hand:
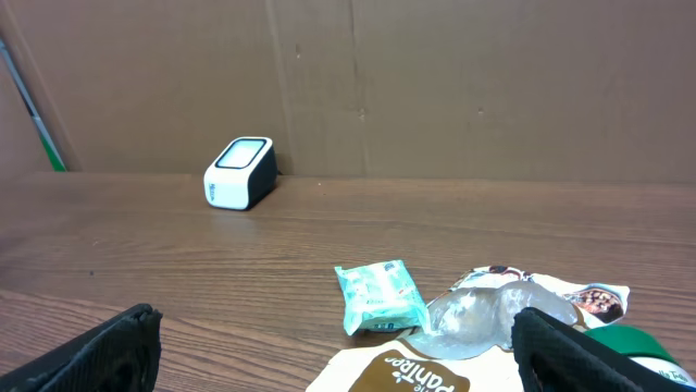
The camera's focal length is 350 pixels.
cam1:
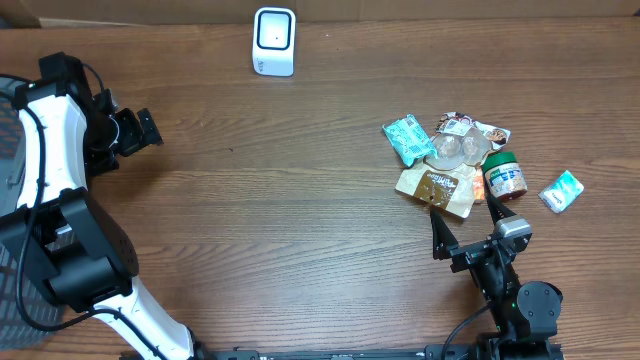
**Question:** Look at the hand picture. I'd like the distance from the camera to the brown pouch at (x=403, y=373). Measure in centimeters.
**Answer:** roughly 23.3 centimetres

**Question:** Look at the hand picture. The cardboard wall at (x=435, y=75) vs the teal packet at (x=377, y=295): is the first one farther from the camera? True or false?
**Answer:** true

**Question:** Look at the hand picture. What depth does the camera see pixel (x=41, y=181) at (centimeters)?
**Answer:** roughly 83.9 centimetres

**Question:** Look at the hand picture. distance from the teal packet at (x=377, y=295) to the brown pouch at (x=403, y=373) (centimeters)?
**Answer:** roughly 9.2 centimetres

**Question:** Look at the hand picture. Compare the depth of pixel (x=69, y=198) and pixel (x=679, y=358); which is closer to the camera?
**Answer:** pixel (x=679, y=358)

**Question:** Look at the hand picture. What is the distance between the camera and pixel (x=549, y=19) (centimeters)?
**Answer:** roughly 48.0 centimetres

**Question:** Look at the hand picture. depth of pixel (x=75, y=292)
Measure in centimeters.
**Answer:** roughly 42.5 centimetres

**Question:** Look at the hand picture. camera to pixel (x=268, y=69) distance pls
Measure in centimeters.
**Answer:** roughly 62.8 centimetres

